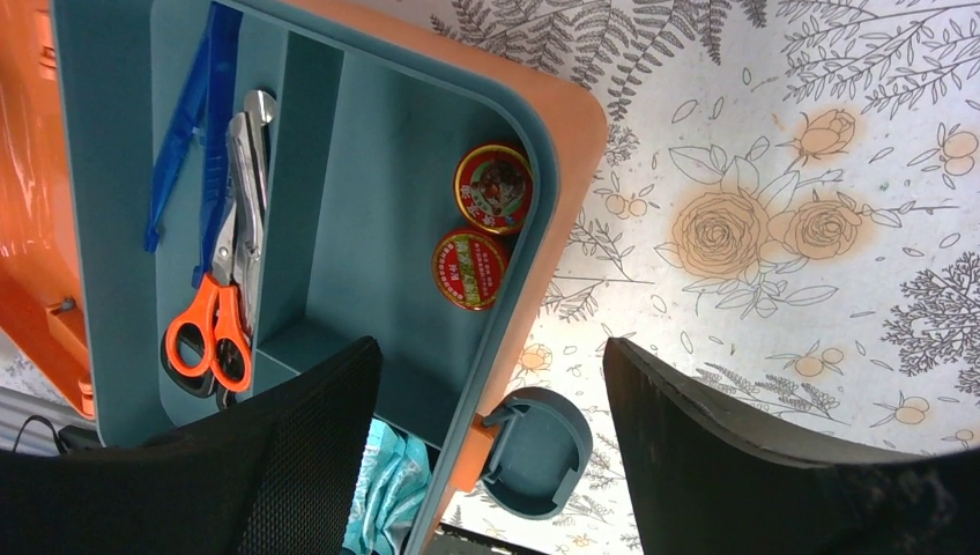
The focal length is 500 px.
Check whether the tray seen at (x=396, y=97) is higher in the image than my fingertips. yes
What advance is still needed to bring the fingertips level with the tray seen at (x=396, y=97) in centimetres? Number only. 5.2
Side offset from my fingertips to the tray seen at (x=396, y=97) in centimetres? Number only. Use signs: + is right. -2.8
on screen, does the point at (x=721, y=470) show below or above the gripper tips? below
